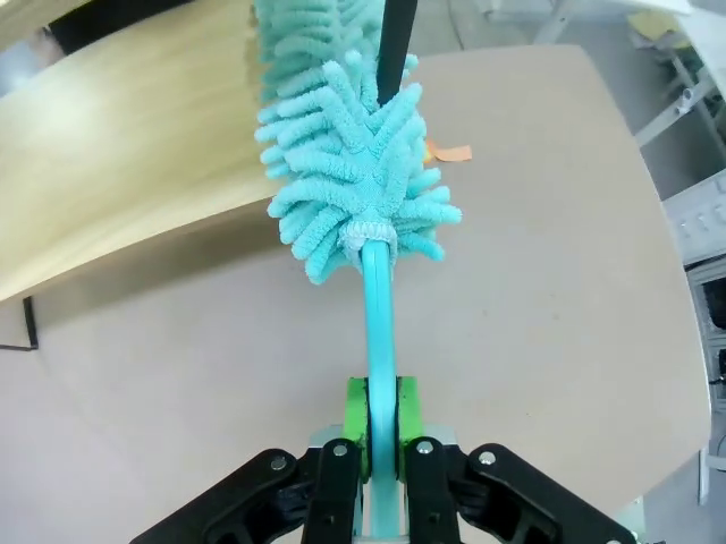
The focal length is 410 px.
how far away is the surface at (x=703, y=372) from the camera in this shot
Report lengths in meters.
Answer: 0.400 meters
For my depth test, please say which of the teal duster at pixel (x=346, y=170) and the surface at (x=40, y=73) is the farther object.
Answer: the surface at (x=40, y=73)
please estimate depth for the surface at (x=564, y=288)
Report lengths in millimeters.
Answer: 405 millimeters
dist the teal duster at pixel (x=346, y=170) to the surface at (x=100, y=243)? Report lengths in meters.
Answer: 0.185 meters
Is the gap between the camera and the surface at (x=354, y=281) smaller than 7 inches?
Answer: no
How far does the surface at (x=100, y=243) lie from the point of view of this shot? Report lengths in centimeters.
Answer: 22.6 centimeters
